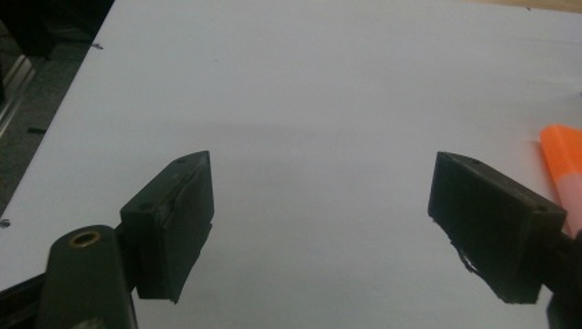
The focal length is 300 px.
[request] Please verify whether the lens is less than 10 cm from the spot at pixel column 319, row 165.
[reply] no
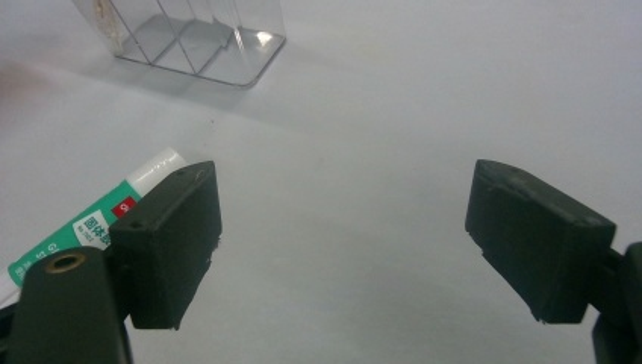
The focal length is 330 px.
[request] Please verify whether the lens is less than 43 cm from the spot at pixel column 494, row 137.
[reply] yes
